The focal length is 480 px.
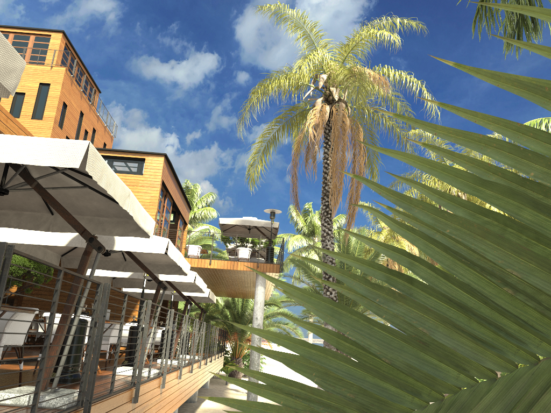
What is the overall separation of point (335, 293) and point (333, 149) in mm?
4194

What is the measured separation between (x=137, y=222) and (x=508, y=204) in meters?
4.71

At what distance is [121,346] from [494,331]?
10642 mm

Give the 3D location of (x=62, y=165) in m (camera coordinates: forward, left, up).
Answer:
(3.30, 1.47, 0.22)

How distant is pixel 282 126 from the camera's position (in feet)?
56.3

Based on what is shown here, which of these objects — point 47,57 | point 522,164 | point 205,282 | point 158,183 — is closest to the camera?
point 522,164

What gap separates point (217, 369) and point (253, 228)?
587 cm

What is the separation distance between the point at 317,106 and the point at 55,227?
10879 millimetres

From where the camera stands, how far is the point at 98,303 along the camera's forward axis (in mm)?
4066

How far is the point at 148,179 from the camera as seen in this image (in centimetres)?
1764

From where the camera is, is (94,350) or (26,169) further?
(26,169)

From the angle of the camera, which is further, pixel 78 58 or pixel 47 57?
pixel 78 58

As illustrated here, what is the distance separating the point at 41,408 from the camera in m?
3.67

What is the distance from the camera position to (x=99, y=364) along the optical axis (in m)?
8.74

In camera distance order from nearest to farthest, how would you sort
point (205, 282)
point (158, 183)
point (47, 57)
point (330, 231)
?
point (330, 231), point (158, 183), point (205, 282), point (47, 57)

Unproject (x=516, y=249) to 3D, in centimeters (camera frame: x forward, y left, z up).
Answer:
(35, -18, -4)

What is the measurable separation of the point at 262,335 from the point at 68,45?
34530mm

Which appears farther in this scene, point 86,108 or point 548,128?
point 86,108

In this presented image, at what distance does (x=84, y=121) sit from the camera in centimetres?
3116

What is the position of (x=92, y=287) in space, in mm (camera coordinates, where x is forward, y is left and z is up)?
(16448, 6317, -3106)

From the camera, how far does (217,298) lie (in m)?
30.4

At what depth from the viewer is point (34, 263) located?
1109 cm

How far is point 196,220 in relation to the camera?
4364cm
